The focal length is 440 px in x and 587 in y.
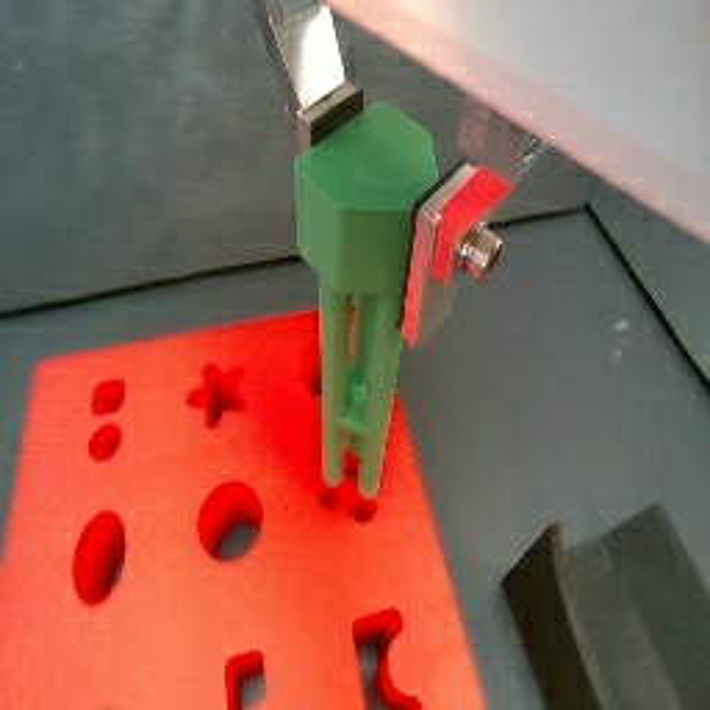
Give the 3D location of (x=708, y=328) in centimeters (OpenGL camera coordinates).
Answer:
(32.4, 2.0, -38.5)

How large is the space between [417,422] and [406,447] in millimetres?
70

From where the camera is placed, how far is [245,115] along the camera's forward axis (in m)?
0.372

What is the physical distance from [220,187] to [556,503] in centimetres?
33.0

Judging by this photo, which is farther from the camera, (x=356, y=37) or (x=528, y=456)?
(x=356, y=37)

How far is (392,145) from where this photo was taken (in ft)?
0.427

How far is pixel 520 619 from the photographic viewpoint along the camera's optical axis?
0.267 m

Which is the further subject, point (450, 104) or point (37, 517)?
point (450, 104)

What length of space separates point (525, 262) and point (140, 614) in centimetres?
38.9

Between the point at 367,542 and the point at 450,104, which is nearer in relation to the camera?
the point at 367,542

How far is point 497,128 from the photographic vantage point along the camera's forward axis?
93 mm

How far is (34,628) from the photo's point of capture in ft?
0.690

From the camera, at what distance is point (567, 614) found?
22.1 cm

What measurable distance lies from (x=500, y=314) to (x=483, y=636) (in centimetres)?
20.9

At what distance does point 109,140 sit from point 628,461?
17.88 inches

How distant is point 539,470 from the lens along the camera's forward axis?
32.4 cm

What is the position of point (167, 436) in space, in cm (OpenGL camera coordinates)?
(-10.8, -3.6, -26.1)

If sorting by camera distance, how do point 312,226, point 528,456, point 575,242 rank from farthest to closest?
point 575,242, point 528,456, point 312,226

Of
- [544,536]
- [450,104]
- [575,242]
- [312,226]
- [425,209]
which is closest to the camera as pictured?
[425,209]

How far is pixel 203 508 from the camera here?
246mm

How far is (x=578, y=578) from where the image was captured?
281 mm

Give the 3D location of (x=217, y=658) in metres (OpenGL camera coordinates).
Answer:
(-0.063, -0.109, -0.209)

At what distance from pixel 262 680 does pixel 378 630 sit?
0.067m
